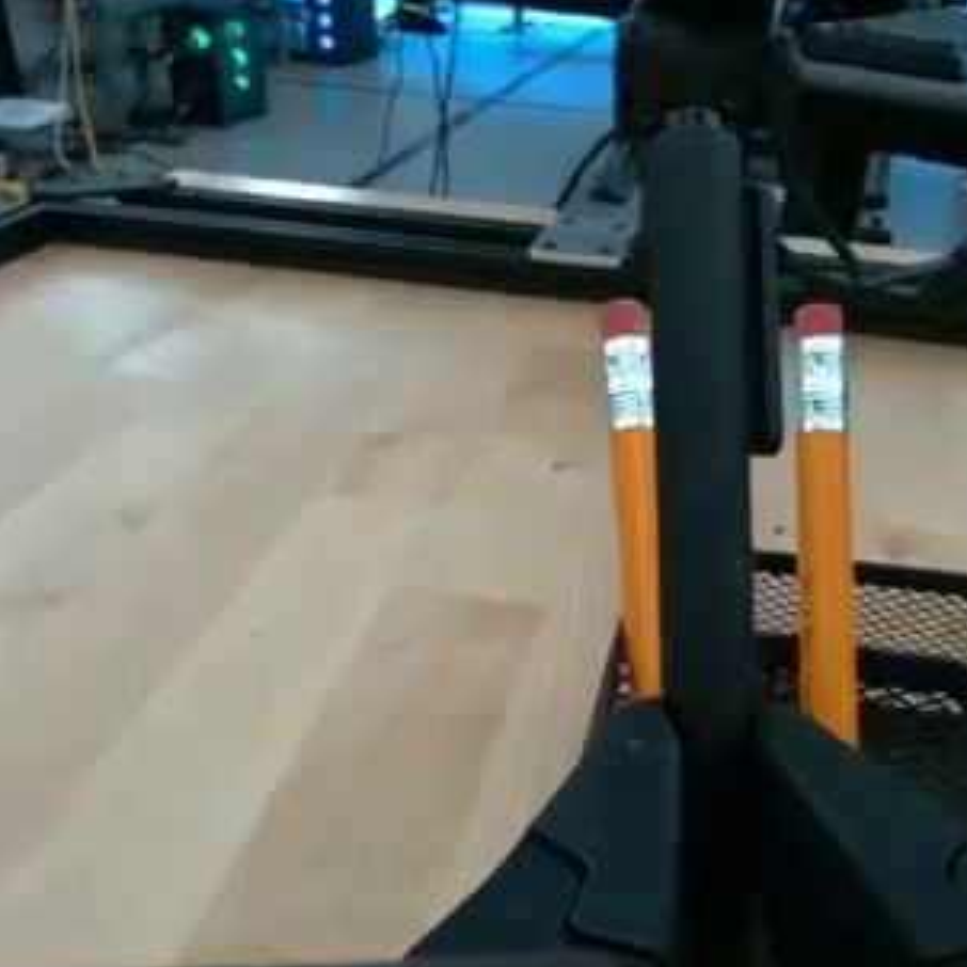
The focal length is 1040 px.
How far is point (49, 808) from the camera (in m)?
0.25
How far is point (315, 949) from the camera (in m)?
0.22
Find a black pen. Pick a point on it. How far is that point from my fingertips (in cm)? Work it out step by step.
Where the fingertips would meet: at (713, 741), depth ≈ 11.0 cm
Black pen: at (693, 353), depth ≈ 9.6 cm
Forward = object depth - fingertip depth = 9.6 - 11.0 = -1.4 cm
Right of the fingertips ≈ -0.3 cm
Down from the fingertips ≈ -3.8 cm
Total distance = sqrt(forward^2 + right^2 + down^2) = sqrt((-1.4)^2 + (-0.3)^2 + (-3.8)^2) = 4.1 cm
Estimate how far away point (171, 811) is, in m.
0.25
